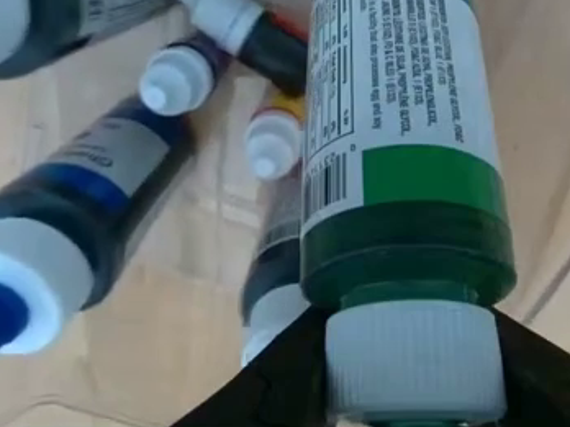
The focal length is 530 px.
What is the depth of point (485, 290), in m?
0.082
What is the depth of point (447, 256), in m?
0.077
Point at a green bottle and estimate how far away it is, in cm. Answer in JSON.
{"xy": [405, 233], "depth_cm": 7.6}
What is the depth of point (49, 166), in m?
0.138
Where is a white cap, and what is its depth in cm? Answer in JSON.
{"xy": [411, 347], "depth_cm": 7.3}
